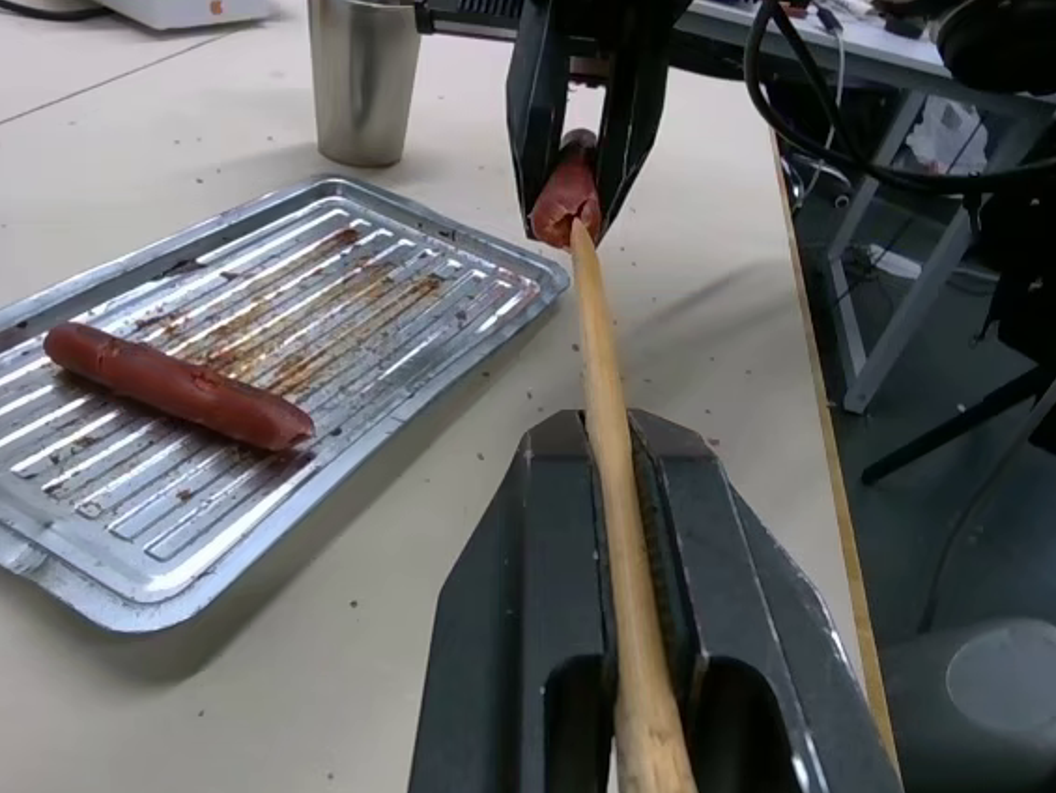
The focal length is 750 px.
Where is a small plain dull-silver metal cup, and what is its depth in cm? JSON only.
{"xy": [367, 72], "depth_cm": 38.5}
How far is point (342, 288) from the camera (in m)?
0.308
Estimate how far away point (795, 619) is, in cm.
6.4
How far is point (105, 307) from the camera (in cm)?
27.0
